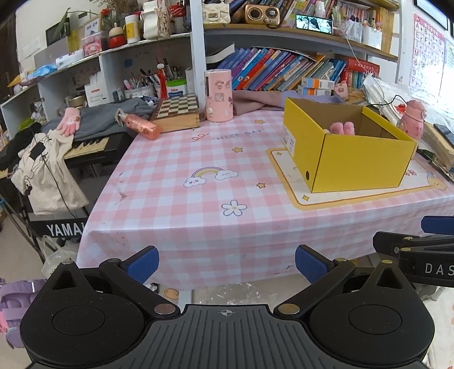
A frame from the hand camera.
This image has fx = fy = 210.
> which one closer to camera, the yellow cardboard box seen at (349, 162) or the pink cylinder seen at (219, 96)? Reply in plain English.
Pretty sure it's the yellow cardboard box.
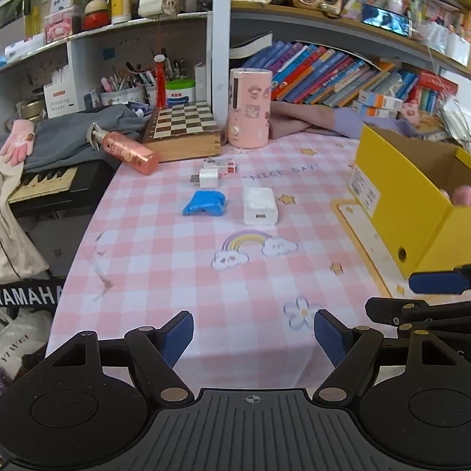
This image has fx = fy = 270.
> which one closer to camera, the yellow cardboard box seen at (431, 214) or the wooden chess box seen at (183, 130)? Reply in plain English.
Pretty sure it's the yellow cardboard box.
